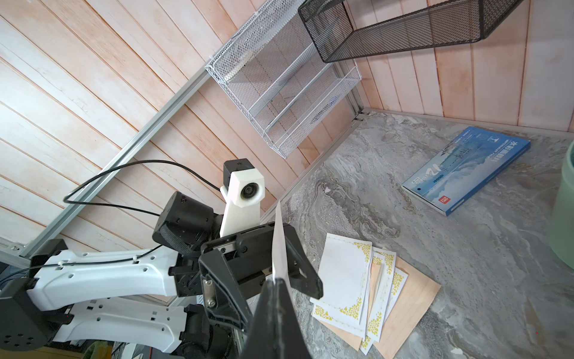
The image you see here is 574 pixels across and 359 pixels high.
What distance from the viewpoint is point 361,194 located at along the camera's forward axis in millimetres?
526

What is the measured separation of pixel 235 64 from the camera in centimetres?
47.8

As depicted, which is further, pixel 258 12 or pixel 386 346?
pixel 258 12

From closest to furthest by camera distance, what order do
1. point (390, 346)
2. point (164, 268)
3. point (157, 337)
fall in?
point (164, 268), point (390, 346), point (157, 337)

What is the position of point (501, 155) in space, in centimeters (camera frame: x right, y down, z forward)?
(41.6, -3.7, 36.8)

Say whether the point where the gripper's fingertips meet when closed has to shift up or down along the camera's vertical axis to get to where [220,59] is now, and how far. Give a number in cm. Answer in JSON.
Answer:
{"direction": "up", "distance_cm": 30.2}

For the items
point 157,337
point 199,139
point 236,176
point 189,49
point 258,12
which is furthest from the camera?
point 199,139

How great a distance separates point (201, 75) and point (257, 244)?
0.483 metres

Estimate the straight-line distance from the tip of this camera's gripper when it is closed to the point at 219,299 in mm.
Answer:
118

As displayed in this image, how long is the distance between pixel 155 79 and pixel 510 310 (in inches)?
30.65

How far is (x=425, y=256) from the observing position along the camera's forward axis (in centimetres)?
36.3

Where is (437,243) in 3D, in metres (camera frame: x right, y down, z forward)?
(0.296, 0.113, 0.364)

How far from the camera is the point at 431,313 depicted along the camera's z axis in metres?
0.315

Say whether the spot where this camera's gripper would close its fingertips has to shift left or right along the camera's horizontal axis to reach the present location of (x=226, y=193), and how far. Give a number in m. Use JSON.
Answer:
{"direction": "left", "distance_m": 0.057}

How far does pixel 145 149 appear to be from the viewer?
0.554 metres

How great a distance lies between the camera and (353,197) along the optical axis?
0.538 meters

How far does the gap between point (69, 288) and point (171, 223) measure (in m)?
0.180

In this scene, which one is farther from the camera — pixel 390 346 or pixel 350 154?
pixel 350 154

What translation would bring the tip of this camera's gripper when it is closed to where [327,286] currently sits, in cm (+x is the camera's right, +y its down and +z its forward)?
(11.3, 17.1, 34.0)

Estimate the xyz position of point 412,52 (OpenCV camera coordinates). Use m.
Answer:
(0.332, -0.280, 0.482)

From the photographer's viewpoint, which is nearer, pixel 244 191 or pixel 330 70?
pixel 244 191

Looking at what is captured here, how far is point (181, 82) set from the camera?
0.534m

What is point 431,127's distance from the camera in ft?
1.677

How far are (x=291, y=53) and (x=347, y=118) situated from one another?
310mm

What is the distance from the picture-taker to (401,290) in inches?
13.83

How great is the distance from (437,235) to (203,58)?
65.4cm

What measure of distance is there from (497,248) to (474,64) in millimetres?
331
